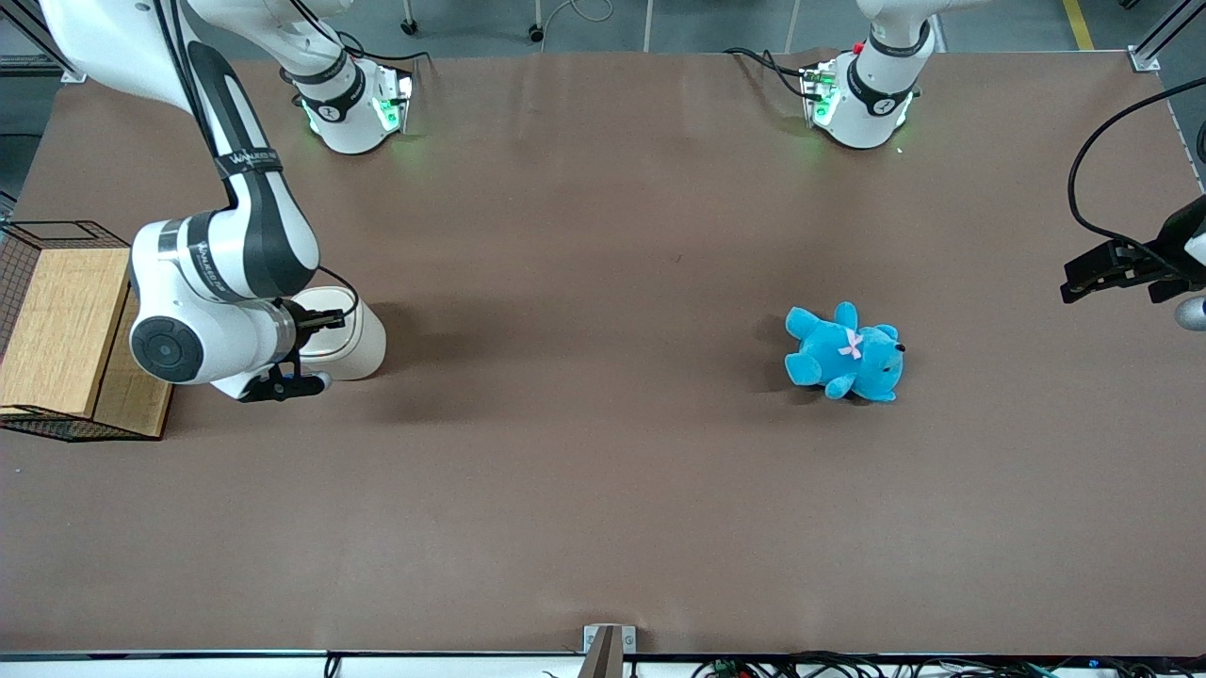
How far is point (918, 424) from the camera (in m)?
1.07
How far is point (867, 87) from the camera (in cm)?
114.6
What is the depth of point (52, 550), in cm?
102.3
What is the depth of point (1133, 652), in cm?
93.9
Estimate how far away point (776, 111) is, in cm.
131.5
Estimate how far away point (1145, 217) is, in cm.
121.5
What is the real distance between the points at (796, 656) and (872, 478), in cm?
31.1
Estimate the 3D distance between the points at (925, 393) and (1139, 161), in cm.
71.3
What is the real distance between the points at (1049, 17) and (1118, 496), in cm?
229.5
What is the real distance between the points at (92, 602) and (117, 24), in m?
0.91
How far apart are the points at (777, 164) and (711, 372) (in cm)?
47.4
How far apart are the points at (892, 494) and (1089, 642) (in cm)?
33.9
